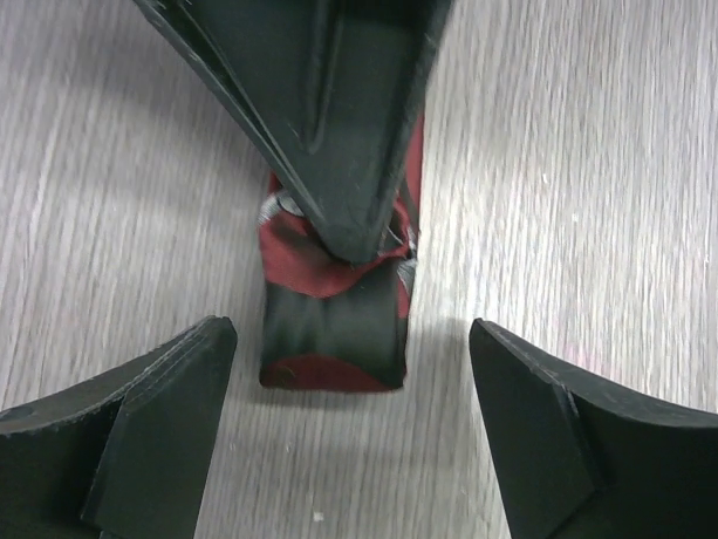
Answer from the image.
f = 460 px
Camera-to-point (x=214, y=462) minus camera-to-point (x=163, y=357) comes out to four centimetres.
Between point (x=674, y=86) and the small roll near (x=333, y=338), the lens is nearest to the small roll near (x=333, y=338).
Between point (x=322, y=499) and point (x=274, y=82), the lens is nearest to point (x=274, y=82).
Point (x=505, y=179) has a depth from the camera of seventeen centimetres.
